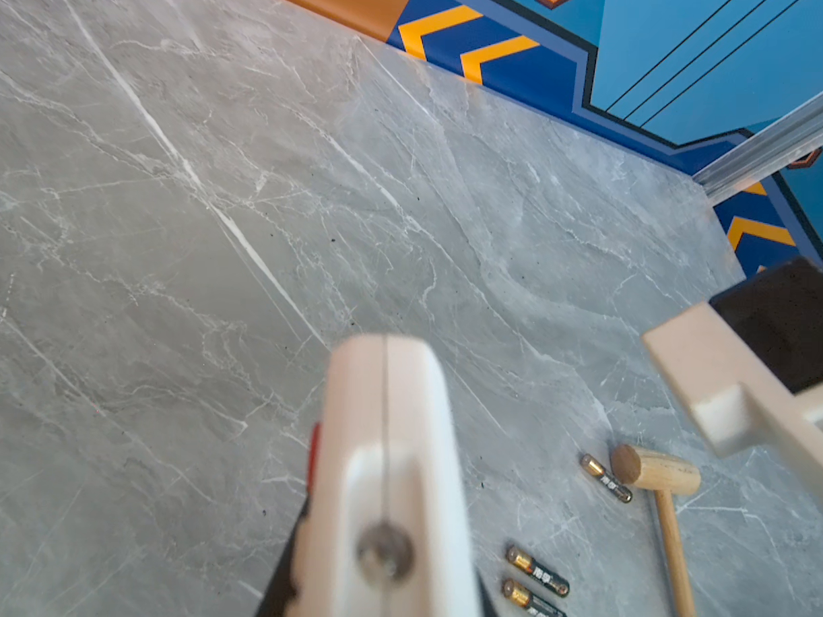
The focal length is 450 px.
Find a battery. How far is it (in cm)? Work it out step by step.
Position in the image: (519, 556)
Opposite edges: (507, 550), (568, 591)
Size in the image = sqrt((568 - 507)^2 + (591 - 550)^2) = 73 px
Real size: about 4.7 cm
Depth = focal length * real size / size in the image = 450 * 4.7 / 73 = 29.0 cm
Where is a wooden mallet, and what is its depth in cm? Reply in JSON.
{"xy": [658, 472], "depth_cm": 33.9}
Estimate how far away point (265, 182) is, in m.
0.324
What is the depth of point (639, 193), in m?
0.589
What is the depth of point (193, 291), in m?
0.266
